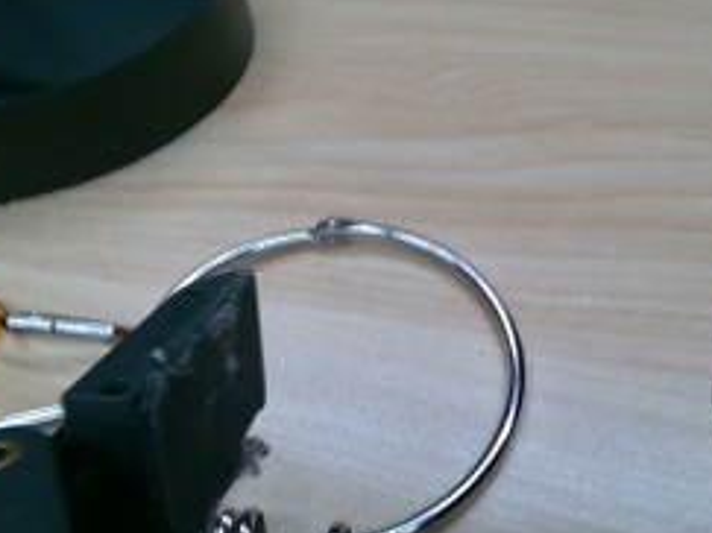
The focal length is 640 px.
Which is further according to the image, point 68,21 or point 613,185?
point 68,21

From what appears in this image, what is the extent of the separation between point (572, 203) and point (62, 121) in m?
0.140

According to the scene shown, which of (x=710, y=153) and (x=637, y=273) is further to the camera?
(x=710, y=153)

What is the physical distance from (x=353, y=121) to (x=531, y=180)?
0.061 metres

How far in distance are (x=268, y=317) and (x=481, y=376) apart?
0.178ft

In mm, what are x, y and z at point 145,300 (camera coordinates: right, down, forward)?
(-52, 9, 166)

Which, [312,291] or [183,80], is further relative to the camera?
[183,80]

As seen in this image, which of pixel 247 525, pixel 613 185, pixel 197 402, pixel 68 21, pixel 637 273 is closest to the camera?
pixel 197 402

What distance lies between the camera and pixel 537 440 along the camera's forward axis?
0.129 meters

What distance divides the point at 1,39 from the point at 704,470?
27.0 cm

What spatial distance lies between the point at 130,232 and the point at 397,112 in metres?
0.088

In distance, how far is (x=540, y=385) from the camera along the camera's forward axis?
137 mm

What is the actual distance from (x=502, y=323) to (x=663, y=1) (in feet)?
0.566

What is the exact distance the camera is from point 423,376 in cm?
14.2

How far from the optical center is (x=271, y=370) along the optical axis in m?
0.148

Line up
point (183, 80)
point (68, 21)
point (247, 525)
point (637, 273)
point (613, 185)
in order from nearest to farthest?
point (247, 525) → point (637, 273) → point (613, 185) → point (183, 80) → point (68, 21)

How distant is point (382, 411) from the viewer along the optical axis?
13.8cm

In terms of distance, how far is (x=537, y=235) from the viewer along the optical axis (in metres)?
0.166

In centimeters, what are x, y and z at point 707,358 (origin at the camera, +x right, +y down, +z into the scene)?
(8.1, 2.1, 13.6)

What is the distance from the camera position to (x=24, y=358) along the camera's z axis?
15.9cm

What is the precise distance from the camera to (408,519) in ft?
0.392

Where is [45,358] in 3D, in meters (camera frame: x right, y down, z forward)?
(-0.072, 0.022, 0.158)

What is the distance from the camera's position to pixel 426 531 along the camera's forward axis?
0.393 feet
